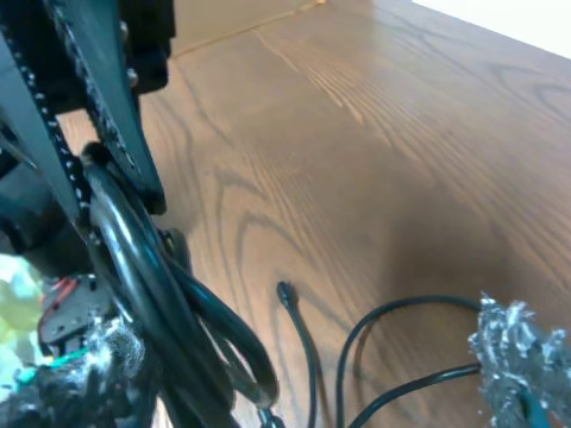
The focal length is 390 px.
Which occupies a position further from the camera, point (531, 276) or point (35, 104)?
point (531, 276)

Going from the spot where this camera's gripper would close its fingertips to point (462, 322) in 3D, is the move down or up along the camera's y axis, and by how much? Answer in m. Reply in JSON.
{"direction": "down", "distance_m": 0.064}

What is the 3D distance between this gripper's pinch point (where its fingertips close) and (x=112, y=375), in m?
0.045

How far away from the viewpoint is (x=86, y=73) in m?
0.111

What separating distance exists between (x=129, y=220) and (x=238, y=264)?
353mm

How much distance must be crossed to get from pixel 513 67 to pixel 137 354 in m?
0.707

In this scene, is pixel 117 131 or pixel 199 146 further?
pixel 199 146

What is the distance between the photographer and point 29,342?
128.1cm

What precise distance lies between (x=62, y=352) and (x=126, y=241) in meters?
0.370

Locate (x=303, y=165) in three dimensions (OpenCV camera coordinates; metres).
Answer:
(0.027, -0.067, 0.539)

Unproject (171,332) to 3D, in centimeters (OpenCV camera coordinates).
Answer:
(-2.5, 2.6, 8.8)

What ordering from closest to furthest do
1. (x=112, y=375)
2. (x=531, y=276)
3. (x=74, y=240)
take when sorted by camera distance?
(x=112, y=375) < (x=531, y=276) < (x=74, y=240)

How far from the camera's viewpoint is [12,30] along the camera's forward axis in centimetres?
11.3

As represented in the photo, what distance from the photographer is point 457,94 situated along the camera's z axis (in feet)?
1.900

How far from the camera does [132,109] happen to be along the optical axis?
0.372 feet

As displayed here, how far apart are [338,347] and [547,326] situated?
7.24 inches

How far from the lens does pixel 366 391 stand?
31.9cm

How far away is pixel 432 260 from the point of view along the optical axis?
389 millimetres

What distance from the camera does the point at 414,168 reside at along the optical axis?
19.20 inches

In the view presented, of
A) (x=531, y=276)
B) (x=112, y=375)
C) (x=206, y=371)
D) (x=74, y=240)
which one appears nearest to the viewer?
(x=112, y=375)

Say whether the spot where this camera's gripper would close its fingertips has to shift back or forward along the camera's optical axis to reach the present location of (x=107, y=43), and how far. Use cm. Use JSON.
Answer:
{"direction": "forward", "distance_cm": 1.9}

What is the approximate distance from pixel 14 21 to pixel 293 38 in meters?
0.808

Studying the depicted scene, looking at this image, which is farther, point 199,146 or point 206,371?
point 199,146

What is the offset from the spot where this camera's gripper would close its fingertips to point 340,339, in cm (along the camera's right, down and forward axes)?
(4.6, 8.2, 26.1)

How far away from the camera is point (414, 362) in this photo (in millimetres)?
326

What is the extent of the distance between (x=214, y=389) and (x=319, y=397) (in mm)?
263

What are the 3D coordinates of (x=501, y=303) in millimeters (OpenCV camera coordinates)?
(199, 83, 341)
